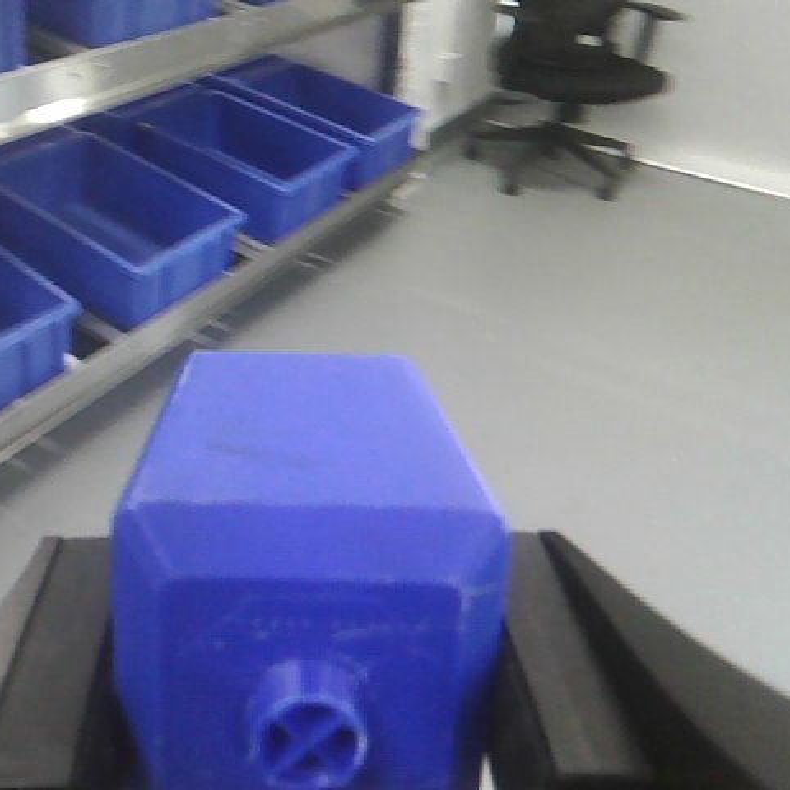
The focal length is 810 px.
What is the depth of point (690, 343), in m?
2.063
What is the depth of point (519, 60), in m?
2.705
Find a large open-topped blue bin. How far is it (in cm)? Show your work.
Pixel: (310, 543)
Opposite edges: (114, 571), (507, 571)
Apparent size = 507 − 114 = 393 px
Physical size ≈ 4.0 cm
Depth = focal length × physical size / apparent size = 810 × 4.0 / 393 = 8.2 cm
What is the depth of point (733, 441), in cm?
174.3
